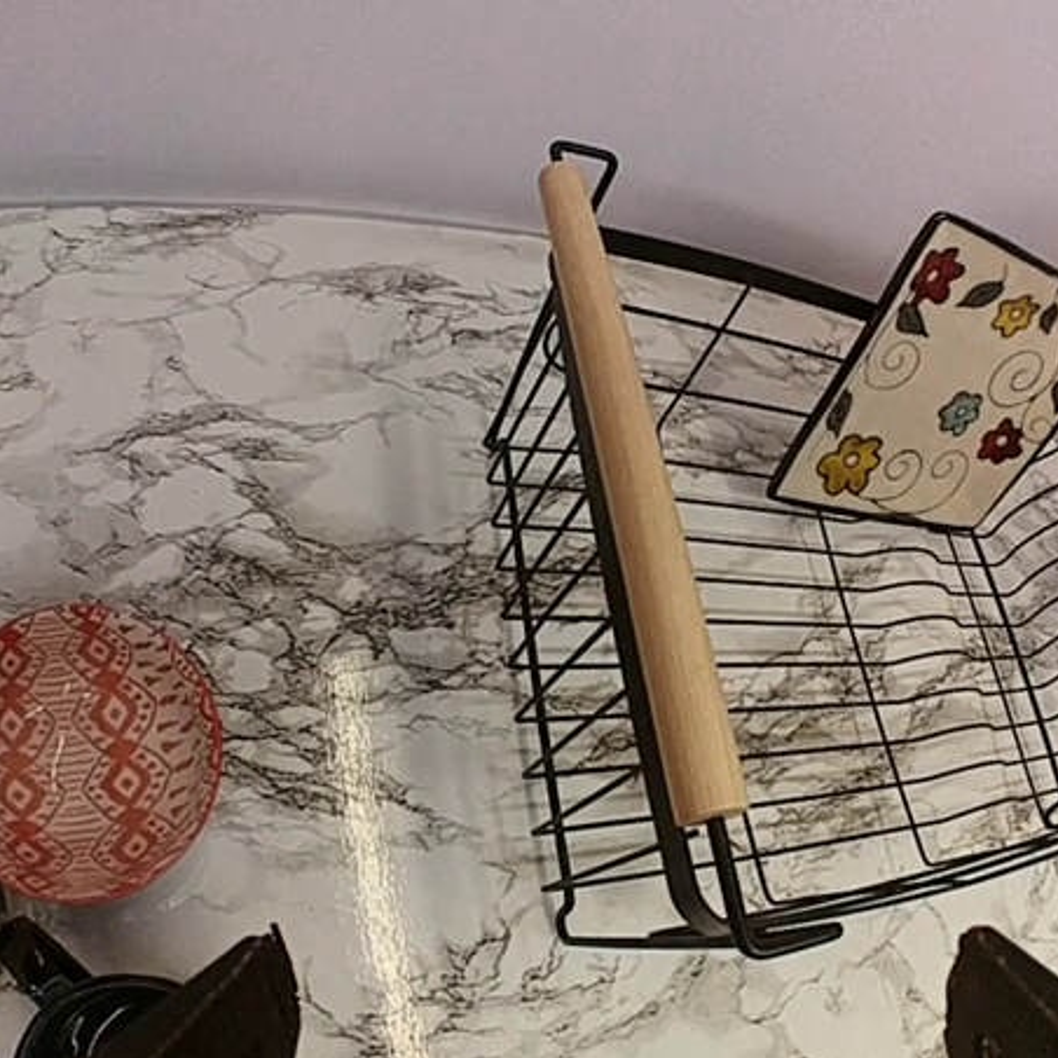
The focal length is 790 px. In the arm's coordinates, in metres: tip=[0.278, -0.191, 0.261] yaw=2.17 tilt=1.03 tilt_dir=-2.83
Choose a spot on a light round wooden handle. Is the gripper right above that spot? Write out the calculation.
Light round wooden handle: at (694, 726)
Spot straight below the gripper: (373, 987)
Offset right in the picture: about 0.046 m
Offset up in the picture: about 0.062 m
Picture right, in the arm's axes = (cos(yaw), sin(yaw)) = (cos(2.17), sin(2.17)) = (-0.564, 0.826)
Picture up, in the arm's axes = (-sin(yaw), cos(yaw)) = (-0.826, -0.564)
Move = offset right * picture right + offset up * picture up = 0.046 * (-0.564, 0.826) + 0.062 * (-0.826, -0.564) = (-0.077, 0.003) m
New position = tip + move = (0.278, -0.191) + (-0.077, 0.003) = (0.201, -0.188) m
Length of the move = sqrt((-0.077)^2 + 0.003^2) = 0.077 m
Lined up (within 0.02 m)? 0.077 >= 0.02, so no
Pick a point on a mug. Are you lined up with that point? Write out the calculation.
Mug: at (90, 1007)
Spot straight below the gripper: (373, 987)
Offset right in the picture: about -0.102 m
Offset up in the picture: about -0.021 m
Picture right, in the arm's axes = (cos(yaw), sin(yaw)) = (cos(2.17), sin(2.17)) = (-0.564, 0.826)
Picture up, in the arm's axes = (-sin(yaw), cos(yaw)) = (-0.826, -0.564)
Move = offset right * picture right + offset up * picture up = -0.102 * (-0.564, 0.826) + (-0.021) * (-0.826, -0.564) = (0.075, -0.072) m
New position = tip + move = (0.278, -0.191) + (0.075, -0.072) = (0.353, -0.263) m
Length of the move = sqrt(0.075^2 + (-0.072)^2) = 0.104 m
Lined up (within 0.02 m)? 0.104 >= 0.02, so no
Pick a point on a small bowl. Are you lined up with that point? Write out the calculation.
Small bowl: at (78, 731)
Spot straight below the gripper: (373, 987)
Offset right in the picture: about -0.141 m
Offset up in the picture: about 0.088 m
Picture right, in the arm's axes = (cos(yaw), sin(yaw)) = (cos(2.17), sin(2.17)) = (-0.564, 0.826)
Picture up, in the arm's axes = (-sin(yaw), cos(yaw)) = (-0.826, -0.564)
Move = offset right * picture right + offset up * picture up = -0.141 * (-0.564, 0.826) + 0.088 * (-0.826, -0.564) = (0.007, -0.166) m
New position = tip + move = (0.278, -0.191) + (0.007, -0.166) = (0.285, -0.357) m
Length of the move = sqrt(0.007^2 + (-0.166)^2) = 0.166 m
Lined up (within 0.02 m)? 0.166 >= 0.02, so no
